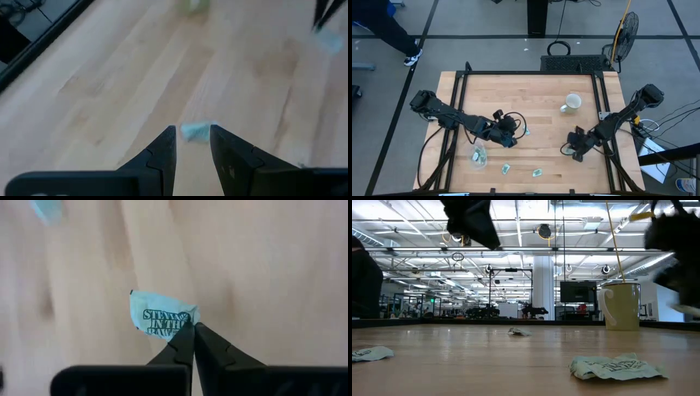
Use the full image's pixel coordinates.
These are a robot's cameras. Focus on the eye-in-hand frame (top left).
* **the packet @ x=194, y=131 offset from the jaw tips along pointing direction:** 13.7 cm.
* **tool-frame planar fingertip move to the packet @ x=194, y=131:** 1.8 cm right / 8.0 cm down.
